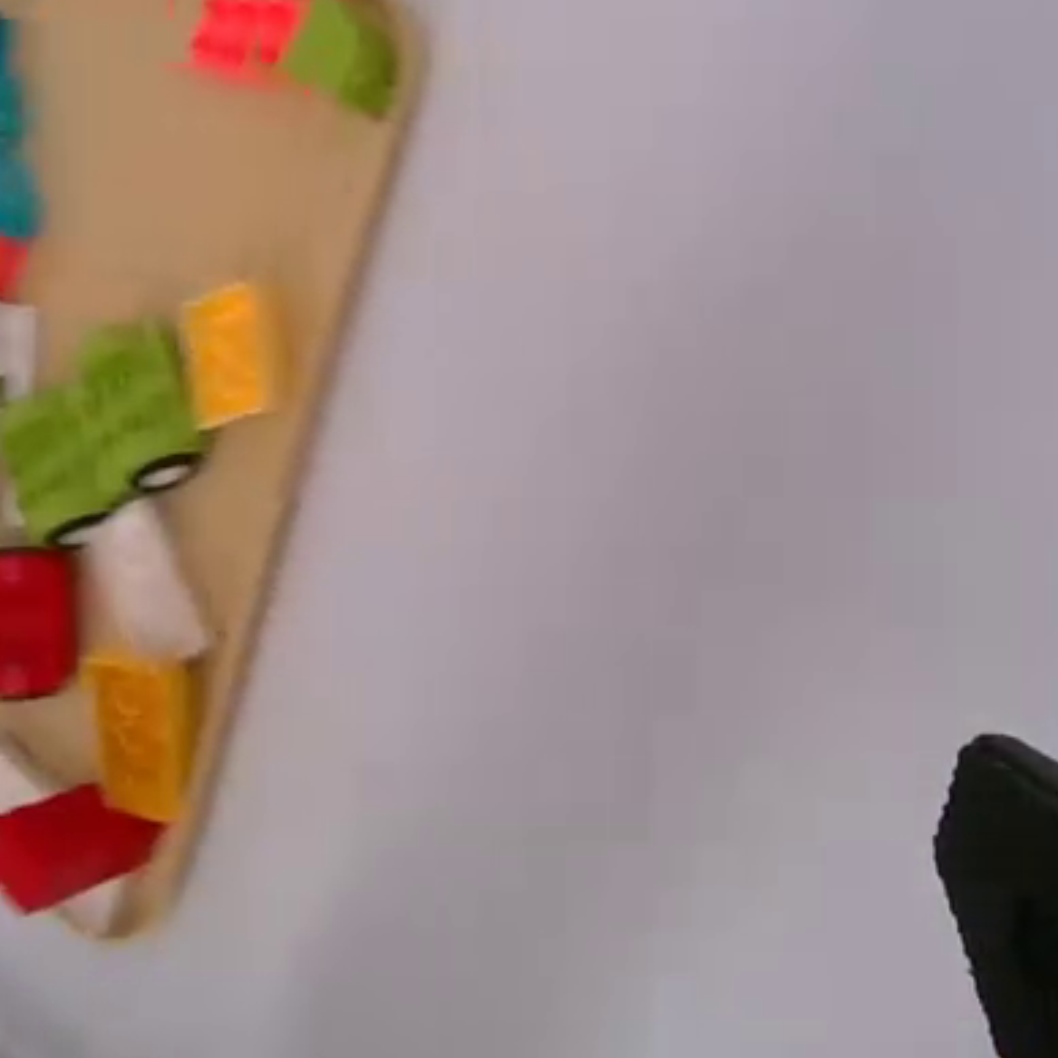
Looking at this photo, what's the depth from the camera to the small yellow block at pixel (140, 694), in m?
About 0.386 m.
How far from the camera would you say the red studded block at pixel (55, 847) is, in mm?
Close to 372 mm.
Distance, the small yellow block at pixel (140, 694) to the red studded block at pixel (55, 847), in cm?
About 5.9 cm, straight-line.
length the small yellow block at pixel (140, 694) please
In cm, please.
I'd say 6.0 cm.
